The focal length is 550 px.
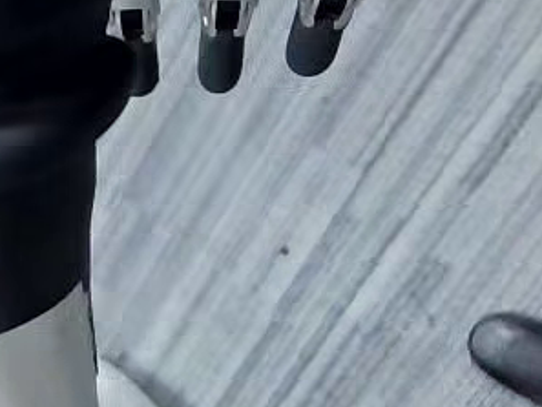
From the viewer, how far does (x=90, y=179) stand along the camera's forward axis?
6.5 cm

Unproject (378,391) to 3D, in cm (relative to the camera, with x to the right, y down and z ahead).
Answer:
(10.1, 18.4, 59.2)

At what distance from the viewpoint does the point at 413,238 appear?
0.608m

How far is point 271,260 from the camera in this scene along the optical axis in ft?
2.155

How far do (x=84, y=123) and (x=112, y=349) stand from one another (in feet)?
2.362

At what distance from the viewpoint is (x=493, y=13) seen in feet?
2.020

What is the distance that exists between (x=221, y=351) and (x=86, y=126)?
62.3cm

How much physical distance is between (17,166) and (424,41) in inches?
24.97

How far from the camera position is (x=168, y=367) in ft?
2.216

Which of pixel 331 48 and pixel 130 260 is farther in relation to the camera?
pixel 130 260

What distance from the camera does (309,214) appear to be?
65.1 cm

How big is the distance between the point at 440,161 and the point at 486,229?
77 mm

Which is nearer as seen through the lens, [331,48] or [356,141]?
[331,48]

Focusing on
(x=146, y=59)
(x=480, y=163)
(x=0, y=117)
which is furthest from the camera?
(x=480, y=163)

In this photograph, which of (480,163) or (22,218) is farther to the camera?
(480,163)

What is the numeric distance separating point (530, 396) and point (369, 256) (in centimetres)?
17.7

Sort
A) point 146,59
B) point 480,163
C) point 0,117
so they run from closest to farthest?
point 0,117 < point 146,59 < point 480,163

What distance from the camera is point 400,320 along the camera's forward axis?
0.599m

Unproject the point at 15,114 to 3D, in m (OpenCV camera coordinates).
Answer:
(-0.024, -0.009, 0.050)

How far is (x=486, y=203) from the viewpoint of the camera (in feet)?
1.935

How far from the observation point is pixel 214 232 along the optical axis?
0.693 m

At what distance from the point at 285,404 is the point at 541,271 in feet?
0.886

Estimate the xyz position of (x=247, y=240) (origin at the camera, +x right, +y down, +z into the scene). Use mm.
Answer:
(-29, 43, 673)
